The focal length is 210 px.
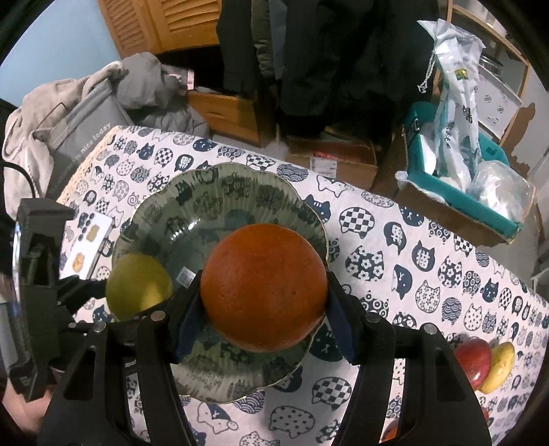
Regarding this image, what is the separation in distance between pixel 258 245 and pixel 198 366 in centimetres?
18.6

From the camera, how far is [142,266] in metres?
0.171

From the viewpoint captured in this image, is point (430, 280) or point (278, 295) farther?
point (430, 280)

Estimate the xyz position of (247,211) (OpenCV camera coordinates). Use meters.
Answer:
(-0.022, -0.012, 0.259)

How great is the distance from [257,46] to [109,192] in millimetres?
429

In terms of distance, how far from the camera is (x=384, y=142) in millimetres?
531

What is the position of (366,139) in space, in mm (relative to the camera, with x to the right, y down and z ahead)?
(329, -268, 594)

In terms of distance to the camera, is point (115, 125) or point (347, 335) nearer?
point (347, 335)

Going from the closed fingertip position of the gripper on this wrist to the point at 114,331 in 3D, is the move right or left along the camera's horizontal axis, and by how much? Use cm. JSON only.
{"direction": "left", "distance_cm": 6.5}

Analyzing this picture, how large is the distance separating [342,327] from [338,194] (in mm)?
189

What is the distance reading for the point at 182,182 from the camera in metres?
0.277

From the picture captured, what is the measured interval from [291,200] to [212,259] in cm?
16.1

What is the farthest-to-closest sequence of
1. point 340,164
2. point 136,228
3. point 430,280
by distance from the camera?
point 340,164 → point 136,228 → point 430,280

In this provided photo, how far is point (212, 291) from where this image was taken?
0.292ft

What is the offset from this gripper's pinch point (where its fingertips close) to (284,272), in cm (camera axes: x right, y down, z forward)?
(0.7, -1.5, -4.2)

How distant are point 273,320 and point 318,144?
644mm

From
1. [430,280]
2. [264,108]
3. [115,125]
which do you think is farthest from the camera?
[264,108]

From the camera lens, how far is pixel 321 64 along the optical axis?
30.8 cm

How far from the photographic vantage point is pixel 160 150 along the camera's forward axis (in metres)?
0.319

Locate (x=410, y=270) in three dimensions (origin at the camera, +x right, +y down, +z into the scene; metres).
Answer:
(0.163, 0.055, 0.193)

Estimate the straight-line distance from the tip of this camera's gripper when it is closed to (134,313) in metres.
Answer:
0.125

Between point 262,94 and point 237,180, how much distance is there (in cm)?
49.0

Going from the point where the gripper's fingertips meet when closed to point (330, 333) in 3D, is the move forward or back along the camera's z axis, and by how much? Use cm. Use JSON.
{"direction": "forward", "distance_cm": 4.0}

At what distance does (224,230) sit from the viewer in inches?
10.11

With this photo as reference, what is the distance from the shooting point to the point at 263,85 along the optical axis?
0.444m

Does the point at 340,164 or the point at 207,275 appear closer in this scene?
the point at 207,275

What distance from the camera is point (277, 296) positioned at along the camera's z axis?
0.083m
